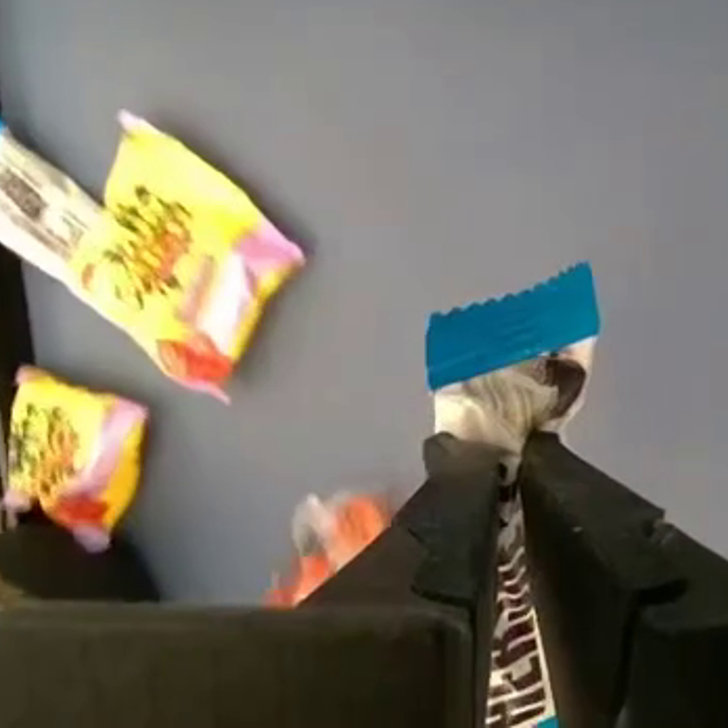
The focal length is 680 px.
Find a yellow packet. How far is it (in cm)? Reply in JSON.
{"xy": [183, 266], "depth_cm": 21.7}
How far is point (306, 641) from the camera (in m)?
0.034
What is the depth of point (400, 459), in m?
0.215
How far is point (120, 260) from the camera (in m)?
0.227
